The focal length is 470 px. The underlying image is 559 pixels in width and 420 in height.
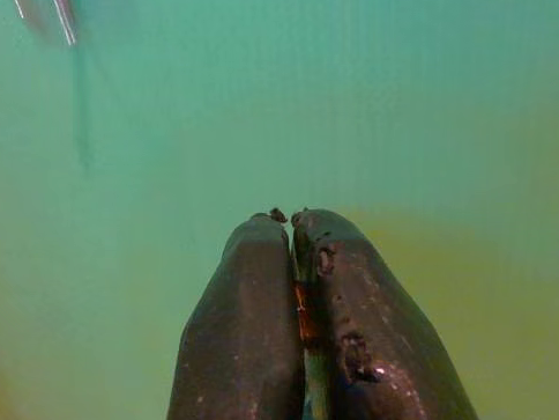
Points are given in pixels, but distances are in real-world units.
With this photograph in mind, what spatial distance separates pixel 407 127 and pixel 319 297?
4.7 centimetres

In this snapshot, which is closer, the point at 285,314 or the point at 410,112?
the point at 285,314

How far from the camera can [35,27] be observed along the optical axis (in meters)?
0.145

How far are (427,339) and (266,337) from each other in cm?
2.2

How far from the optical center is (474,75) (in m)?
0.094

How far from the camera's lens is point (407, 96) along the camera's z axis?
100 mm

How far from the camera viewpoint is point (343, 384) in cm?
6.3

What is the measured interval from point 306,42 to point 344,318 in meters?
0.067

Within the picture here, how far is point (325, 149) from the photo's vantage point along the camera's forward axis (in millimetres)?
113

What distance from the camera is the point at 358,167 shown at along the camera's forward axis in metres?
0.108

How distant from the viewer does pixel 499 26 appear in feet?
0.291

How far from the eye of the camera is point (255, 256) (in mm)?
77

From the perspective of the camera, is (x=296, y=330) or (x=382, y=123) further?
(x=382, y=123)

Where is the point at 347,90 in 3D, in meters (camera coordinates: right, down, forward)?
(0.015, -0.027, 0.106)

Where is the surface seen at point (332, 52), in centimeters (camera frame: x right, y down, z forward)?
(1.2, -3.6, 10.5)

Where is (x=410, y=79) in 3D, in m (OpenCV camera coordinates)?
(0.028, -0.028, 0.099)

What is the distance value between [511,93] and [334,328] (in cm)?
6.0

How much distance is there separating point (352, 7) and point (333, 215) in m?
0.045

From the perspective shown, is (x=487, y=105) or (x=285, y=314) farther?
(x=487, y=105)

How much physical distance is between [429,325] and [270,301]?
0.023 m

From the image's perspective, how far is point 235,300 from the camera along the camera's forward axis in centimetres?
6.8
